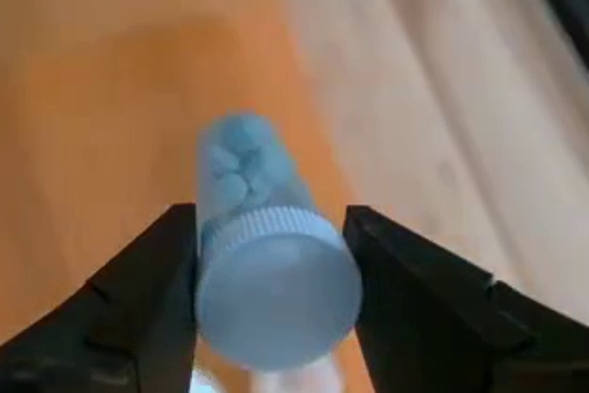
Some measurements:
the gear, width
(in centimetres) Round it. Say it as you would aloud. Can't see any gear.
Let's figure out how wide the pale blue translucent pill bottle is. (in centimetres) Round it. Say it as you would aloud. Two centimetres.
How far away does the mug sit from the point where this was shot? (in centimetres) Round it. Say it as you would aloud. Not found.
